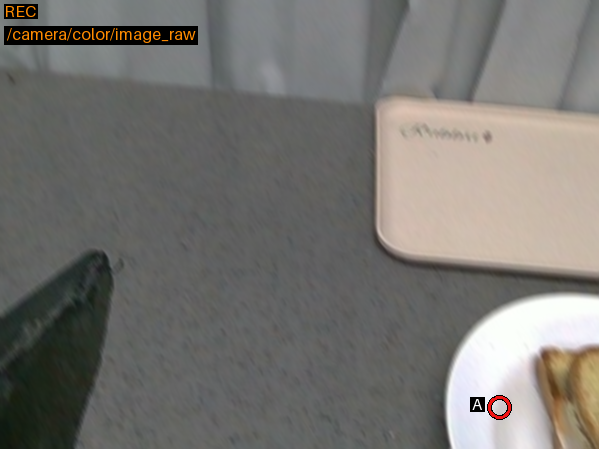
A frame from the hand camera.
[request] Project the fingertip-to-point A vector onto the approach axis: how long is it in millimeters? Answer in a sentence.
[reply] The approach depth from the fingertips to point A is about 173 millimeters.
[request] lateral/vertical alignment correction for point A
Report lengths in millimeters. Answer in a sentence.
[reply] To face point A head-on, the hand should translate 110 millimeters to the right and 255 millimeters down.
